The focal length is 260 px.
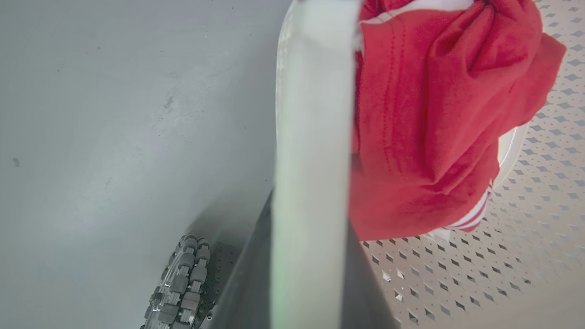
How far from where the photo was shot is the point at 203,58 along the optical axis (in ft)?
1.351

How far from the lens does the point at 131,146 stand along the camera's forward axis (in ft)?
1.433

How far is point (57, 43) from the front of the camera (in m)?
0.380

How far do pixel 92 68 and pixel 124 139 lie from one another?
0.112 metres

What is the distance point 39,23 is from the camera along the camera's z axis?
1.207ft

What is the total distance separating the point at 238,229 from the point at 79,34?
39.7 cm

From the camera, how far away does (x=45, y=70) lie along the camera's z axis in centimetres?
38.8

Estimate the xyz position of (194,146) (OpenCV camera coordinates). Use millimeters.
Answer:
(-166, -30, 455)

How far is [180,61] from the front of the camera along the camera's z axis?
1.333 ft

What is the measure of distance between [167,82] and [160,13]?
0.322 ft

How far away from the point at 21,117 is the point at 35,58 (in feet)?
0.304

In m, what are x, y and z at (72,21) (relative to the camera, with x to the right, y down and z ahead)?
(-0.314, -0.204, 0.374)

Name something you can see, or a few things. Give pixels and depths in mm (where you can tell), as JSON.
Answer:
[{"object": "grey floor", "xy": [102, 134], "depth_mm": 426}, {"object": "wheel", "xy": [177, 297]}]

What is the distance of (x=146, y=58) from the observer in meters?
0.398

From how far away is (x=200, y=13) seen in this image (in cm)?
39.2
